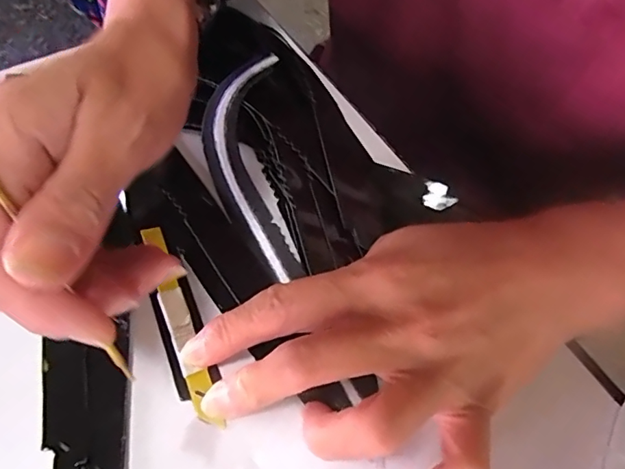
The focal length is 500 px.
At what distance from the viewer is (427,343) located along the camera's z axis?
0.172 m

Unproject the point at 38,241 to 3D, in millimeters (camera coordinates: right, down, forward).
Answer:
(-74, 2, 135)

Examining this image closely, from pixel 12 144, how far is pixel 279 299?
100mm

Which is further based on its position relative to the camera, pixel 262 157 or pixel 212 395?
pixel 262 157

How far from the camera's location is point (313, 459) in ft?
0.622

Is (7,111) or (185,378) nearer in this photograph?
(7,111)

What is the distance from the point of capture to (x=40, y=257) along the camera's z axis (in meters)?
0.132

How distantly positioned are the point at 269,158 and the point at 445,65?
122 mm

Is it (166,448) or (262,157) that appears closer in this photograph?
(166,448)

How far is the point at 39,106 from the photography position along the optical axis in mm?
148

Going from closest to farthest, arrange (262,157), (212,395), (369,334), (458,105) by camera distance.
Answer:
(369,334), (212,395), (262,157), (458,105)

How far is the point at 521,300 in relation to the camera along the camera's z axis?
0.184m

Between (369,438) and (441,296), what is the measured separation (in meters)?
0.055

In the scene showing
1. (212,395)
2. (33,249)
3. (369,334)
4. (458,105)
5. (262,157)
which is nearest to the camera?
(33,249)

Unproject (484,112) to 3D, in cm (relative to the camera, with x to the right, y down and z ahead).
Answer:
(10.1, -7.1, 29.5)

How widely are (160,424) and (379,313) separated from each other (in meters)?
0.096

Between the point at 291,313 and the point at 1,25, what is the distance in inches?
11.19

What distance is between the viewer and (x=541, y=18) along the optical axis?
241 millimetres

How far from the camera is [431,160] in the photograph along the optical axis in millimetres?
339

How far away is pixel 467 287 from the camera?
0.180 m

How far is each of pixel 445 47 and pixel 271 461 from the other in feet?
0.765

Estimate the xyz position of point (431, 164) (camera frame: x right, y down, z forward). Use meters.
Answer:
(0.081, -0.047, 0.340)

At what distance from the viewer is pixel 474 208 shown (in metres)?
0.324
